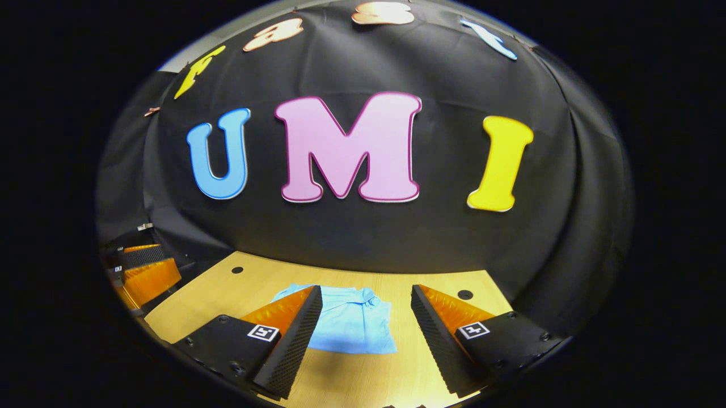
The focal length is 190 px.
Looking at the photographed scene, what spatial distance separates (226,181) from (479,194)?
0.767 metres

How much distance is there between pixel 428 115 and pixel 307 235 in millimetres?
520

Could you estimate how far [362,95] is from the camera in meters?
0.351

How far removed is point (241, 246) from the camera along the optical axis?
65.2 cm

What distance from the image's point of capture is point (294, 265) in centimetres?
67.1

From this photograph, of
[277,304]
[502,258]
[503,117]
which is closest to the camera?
[277,304]

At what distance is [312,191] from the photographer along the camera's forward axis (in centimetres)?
45.4

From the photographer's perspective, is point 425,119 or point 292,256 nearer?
point 425,119

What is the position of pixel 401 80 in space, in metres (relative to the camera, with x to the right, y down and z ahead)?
(0.091, -0.349, 0.326)

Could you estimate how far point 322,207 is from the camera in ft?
1.592

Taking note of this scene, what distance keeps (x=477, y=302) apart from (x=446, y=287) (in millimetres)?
133

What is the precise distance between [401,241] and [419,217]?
0.352 feet

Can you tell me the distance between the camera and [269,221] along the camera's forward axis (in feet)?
1.768

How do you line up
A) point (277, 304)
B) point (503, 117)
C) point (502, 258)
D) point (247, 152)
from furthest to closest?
point (502, 258) > point (247, 152) > point (503, 117) > point (277, 304)

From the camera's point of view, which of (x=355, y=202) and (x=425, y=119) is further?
(x=355, y=202)

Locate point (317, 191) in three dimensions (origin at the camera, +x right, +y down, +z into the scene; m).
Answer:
(-0.119, -0.049, 0.455)

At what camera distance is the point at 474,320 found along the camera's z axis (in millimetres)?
74

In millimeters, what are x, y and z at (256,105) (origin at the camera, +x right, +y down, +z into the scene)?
(-305, -332, 367)

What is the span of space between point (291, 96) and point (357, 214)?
1.330 feet

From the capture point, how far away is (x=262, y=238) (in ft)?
1.959

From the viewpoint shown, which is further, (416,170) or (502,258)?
(502,258)

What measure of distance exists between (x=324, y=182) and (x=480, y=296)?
2.043ft

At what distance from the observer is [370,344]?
12.40 inches
